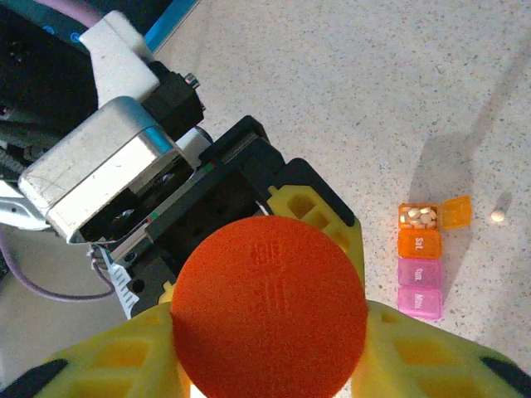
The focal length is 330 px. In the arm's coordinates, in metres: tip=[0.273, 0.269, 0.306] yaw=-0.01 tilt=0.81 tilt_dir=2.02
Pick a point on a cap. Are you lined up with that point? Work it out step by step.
Cap: at (268, 319)
Spot straight below the gripper: (271, 322)
Error right in the picture ≈ 0.007 m
Error up in the picture ≈ 0.003 m
Picture right, in the arm's axes = (cos(yaw), sin(yaw)) = (cos(-0.01), sin(-0.01)) = (1.000, -0.010)
Picture up, in the arm's axes = (-sin(yaw), cos(yaw)) = (0.010, 1.000)
Move = error right · picture right + error up · picture up = 0.007 · (1.000, -0.010) + 0.003 · (0.010, 1.000) = (0.007, 0.003) m
New position = tip + move = (0.273, 0.269) + (0.007, 0.003) = (0.280, 0.272) m
Length of the move = √(0.007² + 0.003²) = 0.008 m
Lined up (within 0.02 m)? 0.008 < 0.02, so yes
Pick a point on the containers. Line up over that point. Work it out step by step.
Containers: at (419, 264)
Spot straight below the gripper: (271, 322)
Error right in the picture ≈ 0.037 m
Error up in the picture ≈ 0.029 m
Picture right, in the arm's axes = (cos(yaw), sin(yaw)) = (cos(-0.01), sin(-0.01)) = (1.000, -0.010)
Picture up, in the arm's axes = (-sin(yaw), cos(yaw)) = (0.010, 1.000)
Move = error right · picture right + error up · picture up = 0.037 · (1.000, -0.010) + 0.029 · (0.010, 1.000) = (0.037, 0.029) m
New position = tip + move = (0.273, 0.269) + (0.037, 0.029) = (0.310, 0.298) m
Length of the move = √(0.037² + 0.029²) = 0.047 m
Lined up before the move (within 0.02 m)? 0.047 ≥ 0.02, so no
